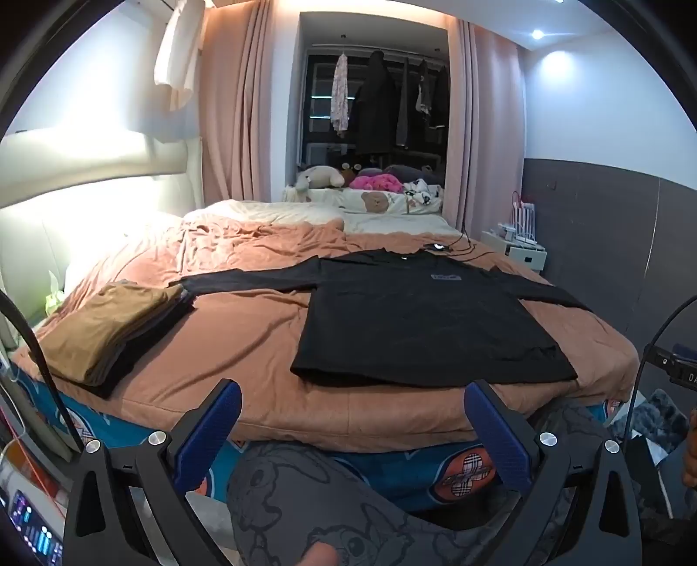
Which object lies further away from the lens, the orange-brown bedcover at (x=244, y=340) or the black long-sleeved shirt at (x=418, y=322)?
the black long-sleeved shirt
I need to know which of pixel (x=542, y=282) and pixel (x=532, y=201) is farther from the camera.
pixel (x=532, y=201)
Please compare pixel (x=425, y=144) and pixel (x=386, y=397) and say which is nearer to the camera.
pixel (x=386, y=397)
I want to know how far pixel (x=306, y=364) is from the camera. Round it.
14in
Can you tell how far pixel (x=416, y=229) is from the camera? Round it.
56in
How far does pixel (x=196, y=197) lie from the point of view of this shot? Round it.
62in
Give an estimate of the distance between pixel (x=542, y=282) and the black long-sleeved shirt at (x=418, y=322). Round it.
27in
Give the 3D distance separating pixel (x=306, y=364) and the orange-brown bedcover at (x=244, y=340). Round it.
7in
